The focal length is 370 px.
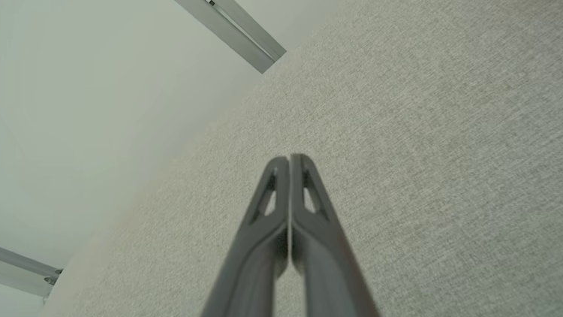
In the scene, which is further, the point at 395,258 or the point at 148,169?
the point at 148,169

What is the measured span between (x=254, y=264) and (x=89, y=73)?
2.680 ft

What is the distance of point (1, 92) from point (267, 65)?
57.5cm

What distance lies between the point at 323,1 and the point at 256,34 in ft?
0.47

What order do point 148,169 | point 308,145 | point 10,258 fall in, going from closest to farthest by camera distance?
point 308,145 < point 148,169 < point 10,258

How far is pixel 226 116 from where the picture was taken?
0.46 metres

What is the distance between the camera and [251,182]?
327 millimetres

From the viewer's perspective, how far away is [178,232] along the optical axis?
37.8 centimetres

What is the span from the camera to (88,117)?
831 mm

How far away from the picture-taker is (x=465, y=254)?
176mm

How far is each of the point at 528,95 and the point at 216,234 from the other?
0.812 ft

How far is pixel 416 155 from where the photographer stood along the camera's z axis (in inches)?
8.65

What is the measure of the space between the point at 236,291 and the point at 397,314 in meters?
0.15

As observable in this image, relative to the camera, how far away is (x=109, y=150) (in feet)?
2.95

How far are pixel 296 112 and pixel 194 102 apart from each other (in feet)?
1.75

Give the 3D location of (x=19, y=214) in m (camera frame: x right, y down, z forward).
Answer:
(-0.739, 0.158, 1.034)

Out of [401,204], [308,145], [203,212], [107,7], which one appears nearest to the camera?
[401,204]

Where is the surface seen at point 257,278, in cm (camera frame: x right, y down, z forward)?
(-0.4, 2.2, 6.9)

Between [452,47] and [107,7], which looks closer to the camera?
[452,47]

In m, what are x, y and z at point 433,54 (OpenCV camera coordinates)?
(0.103, -0.071, 0.250)

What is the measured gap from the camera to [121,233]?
502 mm

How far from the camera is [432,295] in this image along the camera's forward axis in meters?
0.18

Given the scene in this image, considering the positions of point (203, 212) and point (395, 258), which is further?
point (203, 212)
